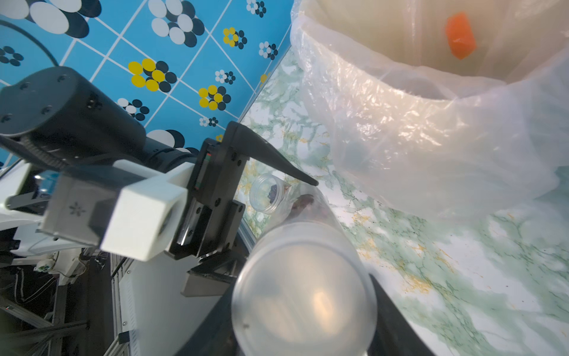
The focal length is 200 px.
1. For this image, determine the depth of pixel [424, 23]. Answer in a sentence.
The distance between the lens and pixel [424, 23] is 25.6 centimetres.
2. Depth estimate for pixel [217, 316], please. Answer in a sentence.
The picture puts pixel [217, 316] at a depth of 6.7 centimetres.
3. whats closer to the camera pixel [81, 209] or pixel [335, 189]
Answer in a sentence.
Of pixel [81, 209] and pixel [335, 189], the lower depth value goes to pixel [81, 209].
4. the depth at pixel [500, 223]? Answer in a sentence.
The z-distance from the camera to pixel [500, 223] is 27.0 centimetres.
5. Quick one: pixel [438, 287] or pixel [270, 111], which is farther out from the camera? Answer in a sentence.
Between pixel [270, 111] and pixel [438, 287], the one lying at greater depth is pixel [270, 111].
